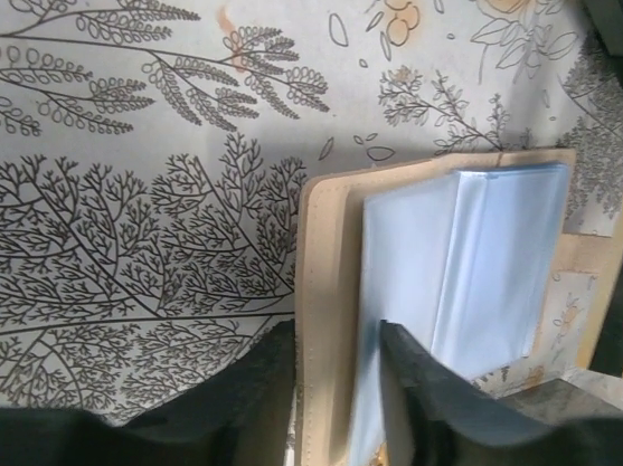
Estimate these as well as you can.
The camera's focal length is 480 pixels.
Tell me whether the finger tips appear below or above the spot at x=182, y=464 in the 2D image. above
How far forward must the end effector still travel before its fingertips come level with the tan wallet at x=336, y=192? ~1.3 cm
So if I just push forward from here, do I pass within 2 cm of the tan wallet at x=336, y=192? no
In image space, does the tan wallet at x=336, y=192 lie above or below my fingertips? above
